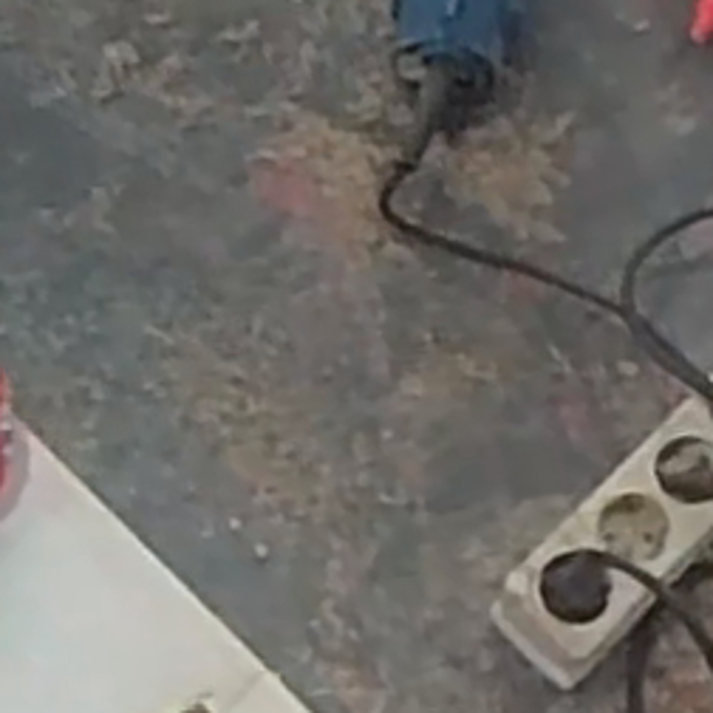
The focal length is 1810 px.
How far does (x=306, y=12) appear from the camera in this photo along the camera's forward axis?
1.14 m

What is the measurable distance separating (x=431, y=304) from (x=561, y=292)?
7.6cm

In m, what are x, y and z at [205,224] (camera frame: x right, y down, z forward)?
(-0.091, -0.079, 1.093)

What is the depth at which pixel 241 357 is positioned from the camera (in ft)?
3.48

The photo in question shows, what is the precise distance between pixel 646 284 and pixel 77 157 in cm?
35.3

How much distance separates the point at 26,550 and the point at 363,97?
725 mm

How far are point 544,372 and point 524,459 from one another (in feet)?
0.18

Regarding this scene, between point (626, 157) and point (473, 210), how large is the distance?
100 millimetres

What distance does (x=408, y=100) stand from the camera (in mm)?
1122

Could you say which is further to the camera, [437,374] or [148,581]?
[437,374]

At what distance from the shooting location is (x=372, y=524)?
3.359 ft

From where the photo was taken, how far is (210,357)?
1060 millimetres

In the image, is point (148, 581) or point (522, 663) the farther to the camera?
point (522, 663)

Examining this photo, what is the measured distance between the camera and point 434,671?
99.5 centimetres

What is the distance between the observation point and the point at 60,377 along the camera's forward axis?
1054 mm

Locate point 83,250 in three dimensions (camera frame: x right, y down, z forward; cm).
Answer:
(-16.4, -6.4, 108.4)

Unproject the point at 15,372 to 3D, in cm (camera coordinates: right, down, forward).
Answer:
(-20.2, 0.9, 106.9)

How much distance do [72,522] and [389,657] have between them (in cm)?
58.4

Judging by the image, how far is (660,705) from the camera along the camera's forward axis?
98.5 centimetres

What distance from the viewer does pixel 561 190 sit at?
42.97 inches
